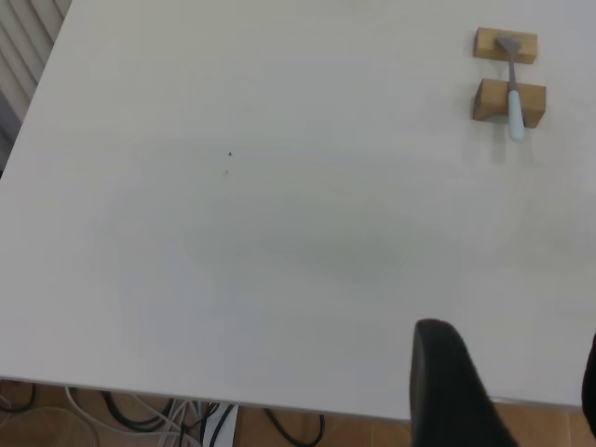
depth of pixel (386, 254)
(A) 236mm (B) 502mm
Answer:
B
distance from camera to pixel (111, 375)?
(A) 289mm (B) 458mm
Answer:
B
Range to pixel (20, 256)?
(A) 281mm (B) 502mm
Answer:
B
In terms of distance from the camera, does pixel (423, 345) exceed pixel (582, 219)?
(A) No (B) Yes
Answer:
A
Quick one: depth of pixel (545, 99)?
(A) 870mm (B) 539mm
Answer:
B
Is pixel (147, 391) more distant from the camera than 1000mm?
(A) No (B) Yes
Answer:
A
